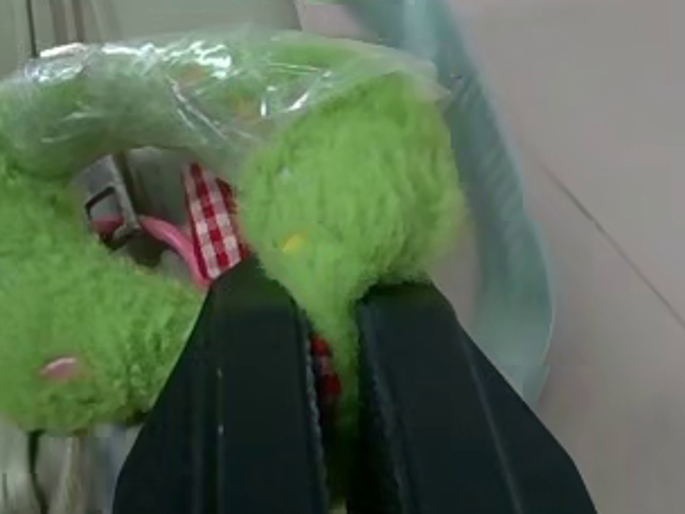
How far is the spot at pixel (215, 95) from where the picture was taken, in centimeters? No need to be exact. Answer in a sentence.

The range from the camera to the spot at pixel (215, 95) is 9cm.

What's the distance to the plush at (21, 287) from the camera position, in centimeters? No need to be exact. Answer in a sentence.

The distance from the camera to the plush at (21, 287) is 9cm.

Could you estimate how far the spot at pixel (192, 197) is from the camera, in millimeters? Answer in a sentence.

The range from the camera to the spot at pixel (192, 197) is 105mm.

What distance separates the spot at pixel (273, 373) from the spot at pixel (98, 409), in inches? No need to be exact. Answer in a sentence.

The segment joining the spot at pixel (273, 373) and the spot at pixel (98, 409) has a length of 1in.

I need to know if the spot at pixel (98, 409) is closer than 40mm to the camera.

No

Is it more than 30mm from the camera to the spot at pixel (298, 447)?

Yes

